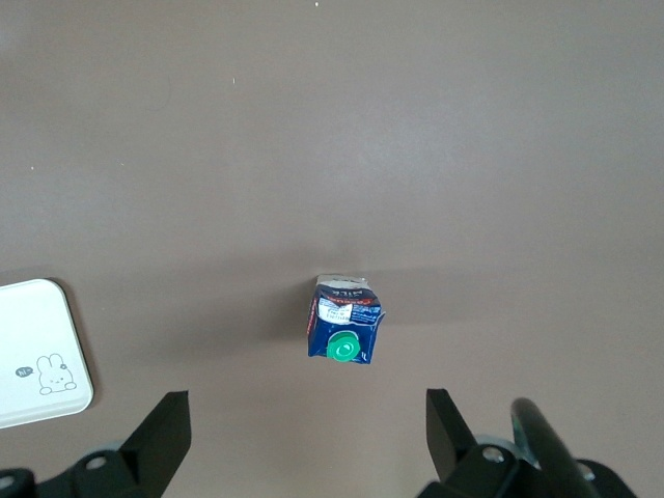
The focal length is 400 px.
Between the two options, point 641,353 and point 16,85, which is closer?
point 16,85

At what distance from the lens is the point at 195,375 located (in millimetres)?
635

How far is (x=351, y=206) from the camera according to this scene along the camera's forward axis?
1.960 feet

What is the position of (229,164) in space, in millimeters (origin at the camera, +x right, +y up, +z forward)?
(-154, 127, 590)

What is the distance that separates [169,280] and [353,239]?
288mm

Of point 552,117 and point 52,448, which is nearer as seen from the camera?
point 552,117

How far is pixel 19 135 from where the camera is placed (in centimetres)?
58.3

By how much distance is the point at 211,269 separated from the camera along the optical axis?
0.61 metres

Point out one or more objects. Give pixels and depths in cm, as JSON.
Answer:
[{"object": "tray", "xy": [32, 353], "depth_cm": 62.3}, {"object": "milk", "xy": [342, 332], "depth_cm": 41.4}]

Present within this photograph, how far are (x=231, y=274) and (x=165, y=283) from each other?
0.342 ft

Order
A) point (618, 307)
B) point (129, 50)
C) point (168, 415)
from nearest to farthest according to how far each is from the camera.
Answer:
point (168, 415) → point (129, 50) → point (618, 307)

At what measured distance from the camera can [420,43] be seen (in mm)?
564

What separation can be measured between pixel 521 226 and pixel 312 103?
359 mm

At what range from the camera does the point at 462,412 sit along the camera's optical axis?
0.64 meters

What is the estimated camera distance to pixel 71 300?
0.62m

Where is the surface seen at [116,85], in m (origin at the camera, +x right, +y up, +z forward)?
(-0.314, 0.238, 0.574)

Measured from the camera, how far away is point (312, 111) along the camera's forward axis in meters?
0.58

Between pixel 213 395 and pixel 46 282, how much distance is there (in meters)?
0.31
